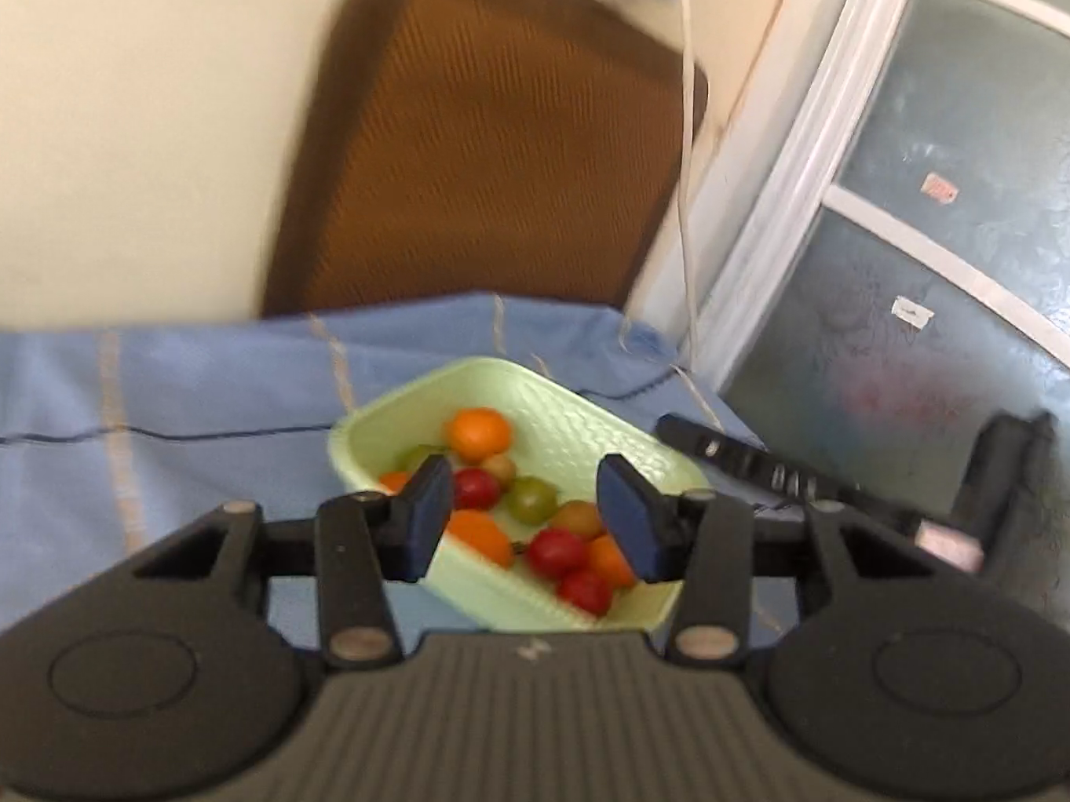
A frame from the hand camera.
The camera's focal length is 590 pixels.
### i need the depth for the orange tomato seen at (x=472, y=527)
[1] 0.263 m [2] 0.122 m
1

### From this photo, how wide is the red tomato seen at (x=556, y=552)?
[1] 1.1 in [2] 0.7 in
1

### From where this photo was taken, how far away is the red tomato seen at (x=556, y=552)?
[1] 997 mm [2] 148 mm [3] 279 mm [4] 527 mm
3

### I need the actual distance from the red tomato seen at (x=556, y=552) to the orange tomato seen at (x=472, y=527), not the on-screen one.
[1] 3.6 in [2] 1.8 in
2

